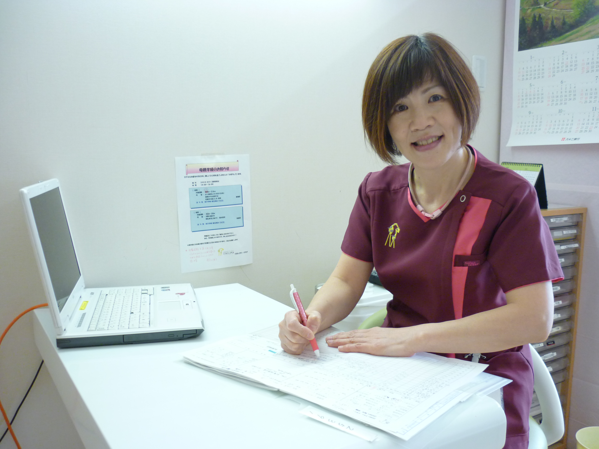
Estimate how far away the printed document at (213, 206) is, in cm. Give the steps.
Edge pixels: (210, 155), (214, 269)
True size ≈ 30.0 cm
Size in the image = √((214 - 210)² + (269 - 155)²) = 114 px
Focal length ≈ 570 px
Distance = focal length × true size / size in the image = 570 × 30.0 / 114 = 150.0 cm
